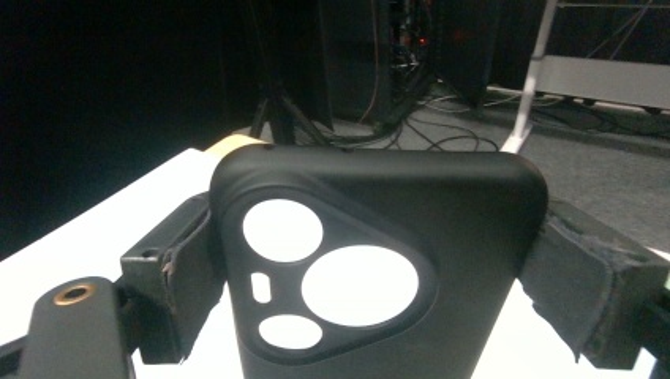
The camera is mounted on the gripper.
how far away is the black phone case @ column 372, row 267 from the camera in this shot
approx. 3.2 inches

For this photo, is the spot at pixel column 451, row 259 or the spot at pixel column 560, row 24 closer to the camera?
the spot at pixel column 451, row 259

What depth would a depth sensor at the camera report for the spot at pixel column 599, row 311?
approx. 2.6 inches

Depth reading at the spot at pixel column 81, row 155?
approx. 40.6 inches

is the camera less than 1.7 inches away from the spot at pixel column 152, row 253
no

